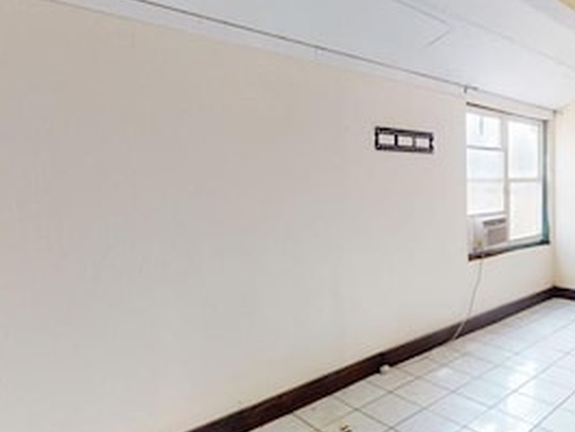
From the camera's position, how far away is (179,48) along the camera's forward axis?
102 inches

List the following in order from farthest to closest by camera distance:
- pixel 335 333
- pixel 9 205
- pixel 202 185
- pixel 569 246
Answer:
pixel 569 246 > pixel 335 333 > pixel 202 185 > pixel 9 205

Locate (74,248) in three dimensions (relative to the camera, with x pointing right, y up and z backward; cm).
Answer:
(-87, -12, -241)

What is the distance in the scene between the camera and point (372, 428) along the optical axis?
277 centimetres

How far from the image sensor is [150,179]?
257 cm

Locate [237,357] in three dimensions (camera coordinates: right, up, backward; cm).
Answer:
(-21, -77, -289)

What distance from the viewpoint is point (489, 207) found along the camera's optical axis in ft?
14.7

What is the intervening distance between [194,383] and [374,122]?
198 centimetres

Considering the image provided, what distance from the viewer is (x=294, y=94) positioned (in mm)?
2998

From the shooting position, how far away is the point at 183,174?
266 cm

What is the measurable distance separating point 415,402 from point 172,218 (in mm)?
1829

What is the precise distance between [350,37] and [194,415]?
2.31 metres

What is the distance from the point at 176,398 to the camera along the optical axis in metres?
2.71

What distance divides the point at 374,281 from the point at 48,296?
1.97m

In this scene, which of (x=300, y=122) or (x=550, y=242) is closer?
(x=300, y=122)

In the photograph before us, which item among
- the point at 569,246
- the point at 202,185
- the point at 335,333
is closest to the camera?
the point at 202,185

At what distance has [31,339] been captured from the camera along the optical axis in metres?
2.34

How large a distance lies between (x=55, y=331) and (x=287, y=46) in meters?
1.85

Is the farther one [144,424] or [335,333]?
[335,333]

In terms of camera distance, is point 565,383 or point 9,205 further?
point 565,383

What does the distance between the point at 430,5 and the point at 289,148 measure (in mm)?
1229

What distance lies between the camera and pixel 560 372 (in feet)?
10.5

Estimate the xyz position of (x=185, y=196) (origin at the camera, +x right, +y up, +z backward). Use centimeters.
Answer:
(-47, 12, -268)
